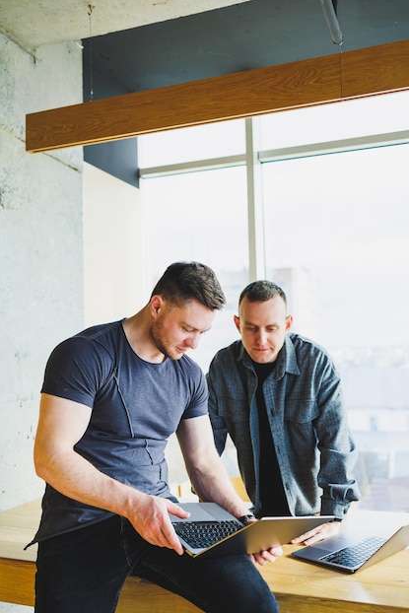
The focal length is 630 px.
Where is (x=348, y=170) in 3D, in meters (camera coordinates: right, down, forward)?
(1.08, -1.02, 4.74)

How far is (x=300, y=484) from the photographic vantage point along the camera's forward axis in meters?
2.55

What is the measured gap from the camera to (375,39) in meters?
4.32

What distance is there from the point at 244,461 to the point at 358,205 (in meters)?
2.69

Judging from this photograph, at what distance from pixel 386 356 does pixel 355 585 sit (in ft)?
9.45

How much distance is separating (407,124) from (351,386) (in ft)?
6.36

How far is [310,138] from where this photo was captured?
4.77m

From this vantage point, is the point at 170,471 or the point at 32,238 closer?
the point at 32,238

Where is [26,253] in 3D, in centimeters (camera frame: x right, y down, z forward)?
(-94, -28, 333)

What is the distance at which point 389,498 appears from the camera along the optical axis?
15.0ft

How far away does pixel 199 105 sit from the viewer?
9.41ft

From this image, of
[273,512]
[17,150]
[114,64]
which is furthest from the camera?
[114,64]

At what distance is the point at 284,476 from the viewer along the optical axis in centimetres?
251

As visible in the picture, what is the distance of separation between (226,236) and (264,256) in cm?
37

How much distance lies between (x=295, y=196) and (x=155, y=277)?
4.48 ft

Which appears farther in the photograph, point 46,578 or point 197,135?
point 197,135

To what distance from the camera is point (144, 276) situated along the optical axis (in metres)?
5.39

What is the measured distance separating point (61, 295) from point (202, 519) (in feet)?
6.63

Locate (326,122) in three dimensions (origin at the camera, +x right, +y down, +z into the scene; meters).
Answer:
(0.92, -1.38, 4.73)

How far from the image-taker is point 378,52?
2.56 m

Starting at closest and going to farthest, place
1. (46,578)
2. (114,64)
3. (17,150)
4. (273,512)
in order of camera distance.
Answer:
(46,578) → (273,512) → (17,150) → (114,64)

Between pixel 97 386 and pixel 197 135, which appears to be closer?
pixel 97 386

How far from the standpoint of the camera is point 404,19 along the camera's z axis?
404 centimetres
